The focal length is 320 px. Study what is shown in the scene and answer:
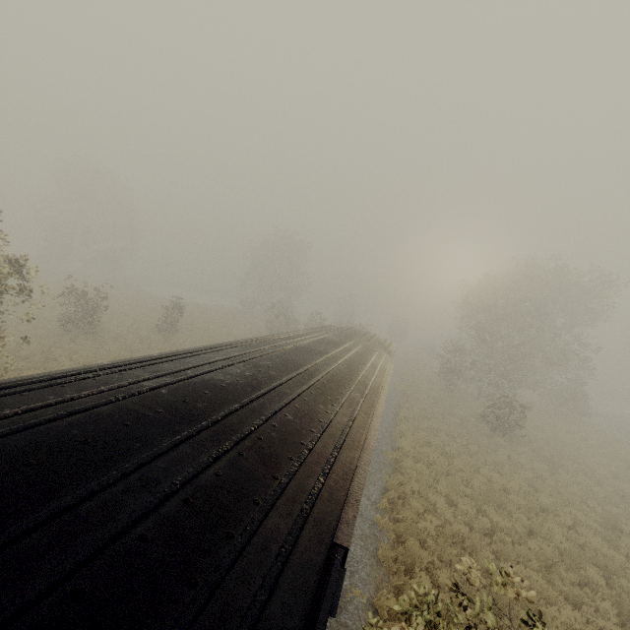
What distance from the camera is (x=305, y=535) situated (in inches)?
82.0

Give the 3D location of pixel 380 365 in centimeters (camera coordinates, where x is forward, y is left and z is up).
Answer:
(828, -172, -133)

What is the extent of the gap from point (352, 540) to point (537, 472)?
13.3m

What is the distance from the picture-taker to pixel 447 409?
2408 cm

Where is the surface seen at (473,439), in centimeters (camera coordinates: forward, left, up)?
(1884, -951, -745)

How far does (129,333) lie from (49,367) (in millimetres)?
9485

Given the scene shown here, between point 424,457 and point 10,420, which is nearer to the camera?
point 10,420

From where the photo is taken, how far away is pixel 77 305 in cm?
2098

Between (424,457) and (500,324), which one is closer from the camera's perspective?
(424,457)

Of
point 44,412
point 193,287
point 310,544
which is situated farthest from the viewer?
point 193,287

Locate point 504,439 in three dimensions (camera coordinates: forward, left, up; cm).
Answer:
(2077, -1249, -821)

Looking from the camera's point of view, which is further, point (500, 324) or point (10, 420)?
point (500, 324)

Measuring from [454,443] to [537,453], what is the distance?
279 inches

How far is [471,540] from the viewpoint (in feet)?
33.1

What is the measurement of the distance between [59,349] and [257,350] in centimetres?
1787

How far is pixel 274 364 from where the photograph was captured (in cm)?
520

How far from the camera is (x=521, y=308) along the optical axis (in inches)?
1069

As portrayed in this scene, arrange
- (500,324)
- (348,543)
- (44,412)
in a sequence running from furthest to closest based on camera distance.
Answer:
1. (500,324)
2. (44,412)
3. (348,543)

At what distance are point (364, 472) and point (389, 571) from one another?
7.78m
